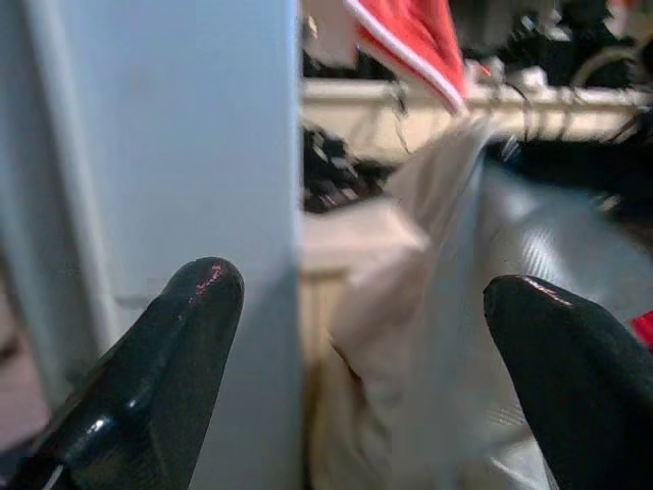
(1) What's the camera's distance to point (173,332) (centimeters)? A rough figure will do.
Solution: 7 cm
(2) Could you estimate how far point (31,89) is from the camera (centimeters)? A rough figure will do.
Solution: 23 cm
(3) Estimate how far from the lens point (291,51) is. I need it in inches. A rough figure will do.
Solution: 11 in
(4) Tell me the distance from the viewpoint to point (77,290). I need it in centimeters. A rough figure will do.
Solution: 28 cm
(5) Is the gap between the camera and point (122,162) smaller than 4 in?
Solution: No
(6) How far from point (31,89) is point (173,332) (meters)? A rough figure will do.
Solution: 0.23 m
